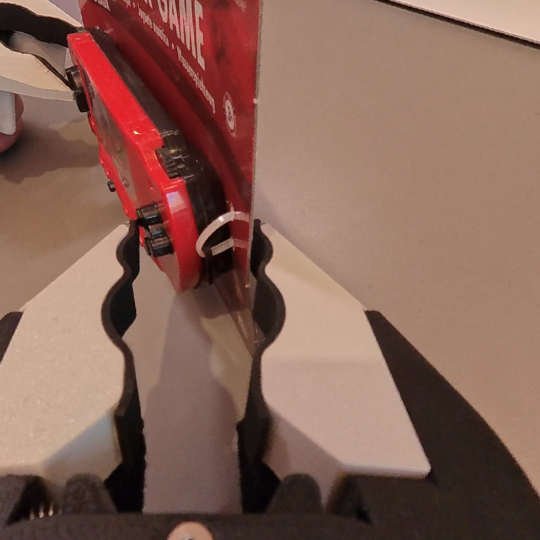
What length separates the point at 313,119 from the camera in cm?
23.6

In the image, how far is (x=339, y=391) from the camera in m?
0.078

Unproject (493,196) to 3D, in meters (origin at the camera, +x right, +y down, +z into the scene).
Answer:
(0.089, -0.031, 0.192)

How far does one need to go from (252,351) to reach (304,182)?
0.093 meters

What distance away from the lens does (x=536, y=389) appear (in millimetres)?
157

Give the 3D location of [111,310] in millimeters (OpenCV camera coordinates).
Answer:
(-37, 9, 89)

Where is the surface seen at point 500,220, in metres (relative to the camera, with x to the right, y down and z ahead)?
(0.089, -0.021, 0.187)

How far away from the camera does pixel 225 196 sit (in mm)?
126

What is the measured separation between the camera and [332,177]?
216mm

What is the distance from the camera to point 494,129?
206 millimetres

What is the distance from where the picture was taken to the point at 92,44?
165 mm

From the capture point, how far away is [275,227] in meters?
0.211

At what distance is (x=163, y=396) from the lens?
183 mm
